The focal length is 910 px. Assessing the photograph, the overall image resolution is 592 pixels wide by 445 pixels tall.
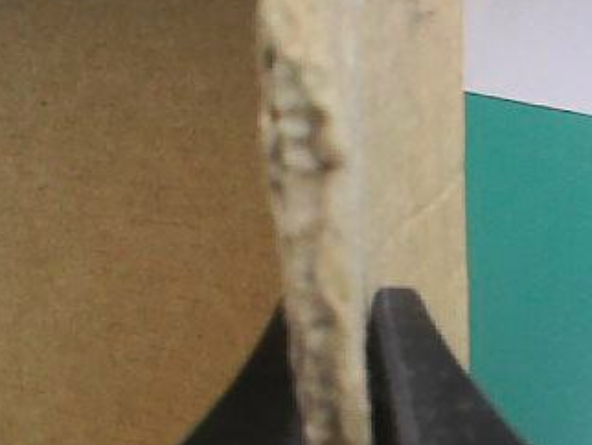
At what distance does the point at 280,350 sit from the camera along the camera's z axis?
0.333ft

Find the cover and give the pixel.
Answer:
[405, 140]

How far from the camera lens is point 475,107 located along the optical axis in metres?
0.811

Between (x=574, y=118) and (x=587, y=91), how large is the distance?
117.1cm

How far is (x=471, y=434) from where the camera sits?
0.086 m

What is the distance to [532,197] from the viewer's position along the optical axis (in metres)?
0.717

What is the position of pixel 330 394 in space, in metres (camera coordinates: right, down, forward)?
(0.004, 0.017, 0.095)

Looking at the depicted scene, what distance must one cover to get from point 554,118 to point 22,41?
625mm

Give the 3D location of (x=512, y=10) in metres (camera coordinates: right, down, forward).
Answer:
(0.520, -0.509, 2.127)

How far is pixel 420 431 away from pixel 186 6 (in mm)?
132

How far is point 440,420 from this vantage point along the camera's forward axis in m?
0.088

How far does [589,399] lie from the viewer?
59.3cm

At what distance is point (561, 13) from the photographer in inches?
80.52

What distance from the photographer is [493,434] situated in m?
0.086
